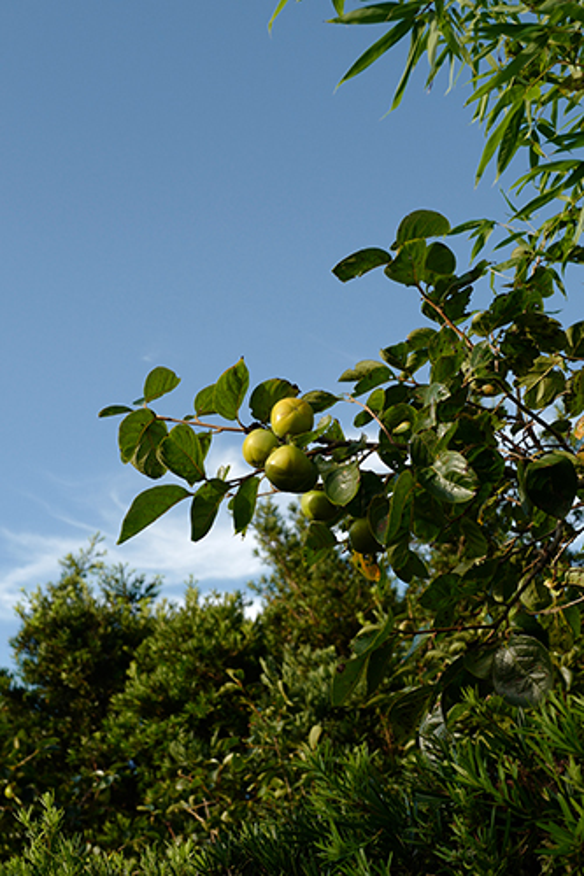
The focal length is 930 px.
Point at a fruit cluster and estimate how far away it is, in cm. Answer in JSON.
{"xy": [299, 468], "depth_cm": 100.4}
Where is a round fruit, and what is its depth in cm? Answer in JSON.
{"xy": [292, 470], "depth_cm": 100.2}
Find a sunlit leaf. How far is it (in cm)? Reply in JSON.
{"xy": [149, 508], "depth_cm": 101.8}
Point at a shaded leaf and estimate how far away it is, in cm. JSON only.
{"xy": [523, 671], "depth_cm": 106.5}
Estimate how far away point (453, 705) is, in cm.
113.2
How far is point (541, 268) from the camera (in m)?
1.409
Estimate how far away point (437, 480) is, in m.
0.995
